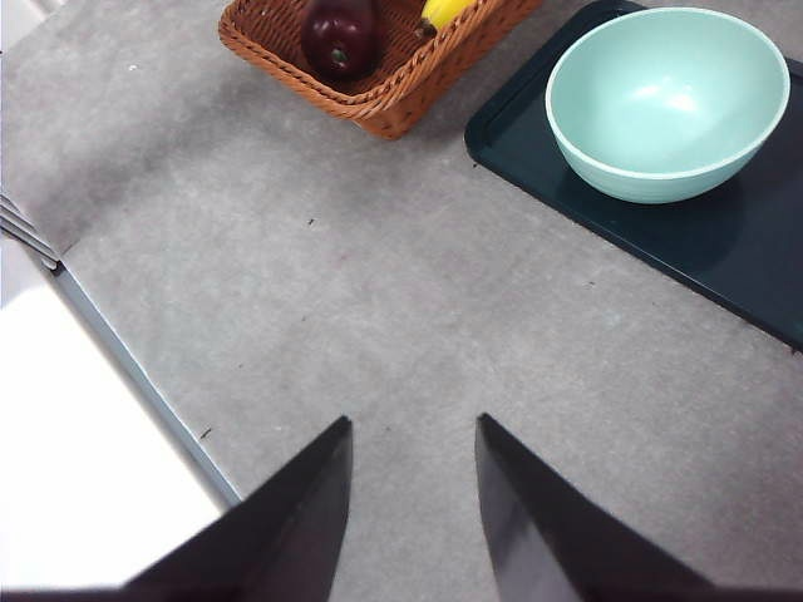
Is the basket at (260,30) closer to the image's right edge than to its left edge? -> no
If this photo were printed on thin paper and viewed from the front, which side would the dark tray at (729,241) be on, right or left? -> right
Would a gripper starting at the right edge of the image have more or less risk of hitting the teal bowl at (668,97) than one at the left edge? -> more
